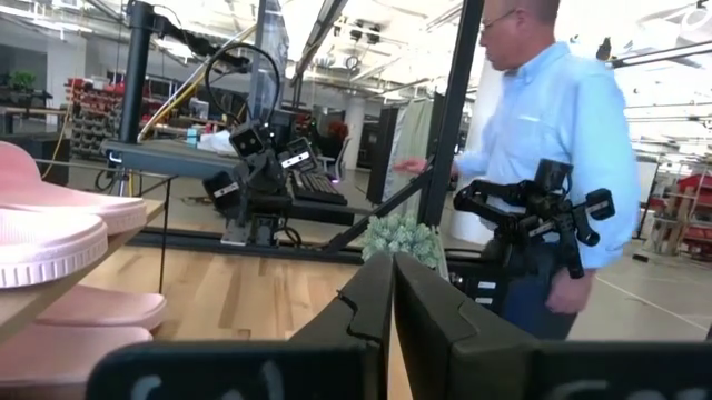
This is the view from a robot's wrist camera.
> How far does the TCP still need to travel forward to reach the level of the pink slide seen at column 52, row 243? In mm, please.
108
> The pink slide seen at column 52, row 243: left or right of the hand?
left
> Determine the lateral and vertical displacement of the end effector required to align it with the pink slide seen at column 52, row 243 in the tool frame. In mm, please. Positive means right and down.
(-206, 45)
